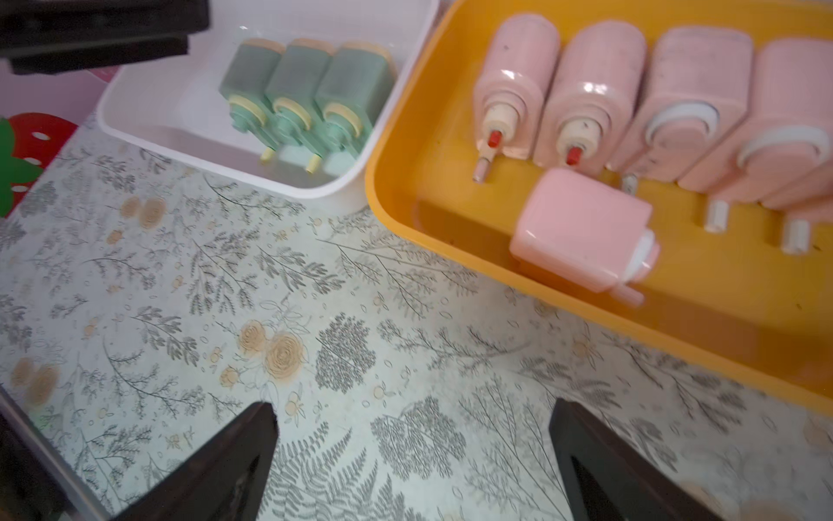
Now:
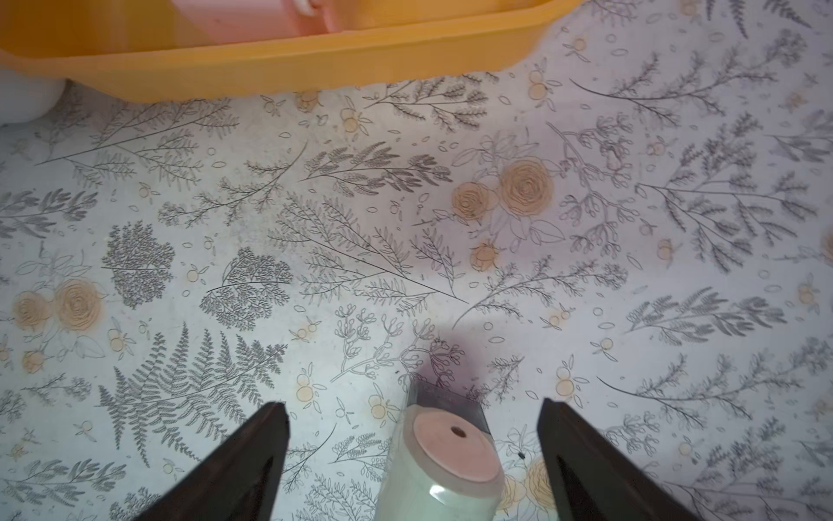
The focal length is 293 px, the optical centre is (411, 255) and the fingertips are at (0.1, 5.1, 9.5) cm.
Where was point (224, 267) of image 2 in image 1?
[408, 403]
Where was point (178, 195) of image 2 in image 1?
[402, 319]
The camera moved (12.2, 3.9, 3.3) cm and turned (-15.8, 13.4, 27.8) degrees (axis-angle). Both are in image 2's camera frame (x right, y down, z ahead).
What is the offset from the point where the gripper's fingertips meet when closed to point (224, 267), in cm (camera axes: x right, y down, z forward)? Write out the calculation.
In image 1: (408, 403)
Lens distortion: small
Corrected for the turn = (408, 403) rotated by (15.8, -13.4, -27.8) degrees = (390, 317)
Parallax in x = 390 - 224 = 166 px
Pixels from centre = 390 - 411 = -21 px
Depth = (focal length × move right - pixels from centre × move ahead) / parallax = (293 × 12.2 - (-21) × 3.3) / 166 = (3574.6 - (-69.3)) / 166 = 3643.9 / 166 = 22.0 cm
Right of the camera = (x - centre x) × depth / focal length = (224 - 411) × 22.0 / 293 = -14.0 cm
Down from the camera = (y - centre y) × depth / focal length = (267 - 255) × 22.0 / 293 = 0.9 cm
From the fingertips = (right, down, depth) - fingertips = (-14.0, 0.9, 22.0) - (0.1, 5.1, 9.5) = (-14.1, -4.2, 12.5) cm
Between the fingers? no
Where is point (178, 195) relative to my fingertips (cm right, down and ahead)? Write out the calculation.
In image 1: (402, 319)
Lens distortion: small
Corrected for the turn = (402, 319) rotated by (15.8, -13.4, -27.8) degrees = (347, 254)
Parallax in x = 347 - 178 = 169 px
Pixels from centre = 347 - 411 = -64 px
Depth = (focal length × move right - pixels from centre × move ahead) / parallax = (293 × 12.2 - (-64) × 3.3) / 169 = (3574.6 - (-211.2)) / 169 = 3785.8 / 169 = 22.4 cm
Right of the camera ≈ -17.9 cm
Down from the camera ≈ -4.3 cm
From the fingertips = (right, down, depth) - fingertips = (-17.9, -4.3, 22.4) - (0.1, 5.1, 9.5) = (-18.0, -9.4, 12.9) cm
Between the fingers? no
